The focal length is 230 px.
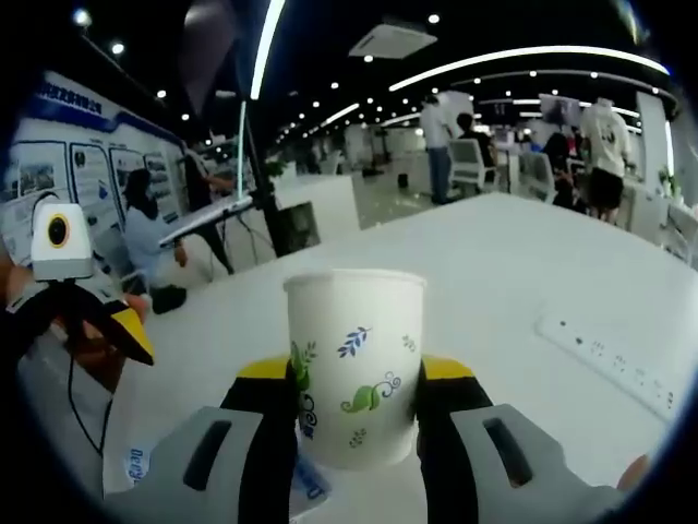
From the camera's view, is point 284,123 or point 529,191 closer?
point 529,191

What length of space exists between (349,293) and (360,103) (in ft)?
18.436

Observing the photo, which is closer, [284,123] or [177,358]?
[177,358]

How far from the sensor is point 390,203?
3785 millimetres

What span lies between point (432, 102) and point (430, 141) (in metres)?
0.669

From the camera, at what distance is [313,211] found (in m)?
1.859

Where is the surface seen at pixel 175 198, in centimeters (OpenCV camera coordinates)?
(-327.5, -108.9, 319.5)

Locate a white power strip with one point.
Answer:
(605, 355)

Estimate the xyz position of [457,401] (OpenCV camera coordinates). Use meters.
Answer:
(0.036, 0.050, 0.063)

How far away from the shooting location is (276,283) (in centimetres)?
40.8

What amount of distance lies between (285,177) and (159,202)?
2217 mm

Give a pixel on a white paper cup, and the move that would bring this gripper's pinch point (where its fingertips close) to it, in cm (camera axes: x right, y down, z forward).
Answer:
(354,328), offset (-1.1, -3.1, -5.0)

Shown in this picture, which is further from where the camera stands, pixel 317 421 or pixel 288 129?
pixel 288 129

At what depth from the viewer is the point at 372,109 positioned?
14.923ft

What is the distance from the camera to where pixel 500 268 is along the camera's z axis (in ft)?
1.067

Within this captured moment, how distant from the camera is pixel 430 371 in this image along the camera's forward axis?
84mm

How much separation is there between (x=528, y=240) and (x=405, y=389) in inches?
18.56

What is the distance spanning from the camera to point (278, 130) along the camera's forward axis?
4.243 m

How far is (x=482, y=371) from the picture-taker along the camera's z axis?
178mm
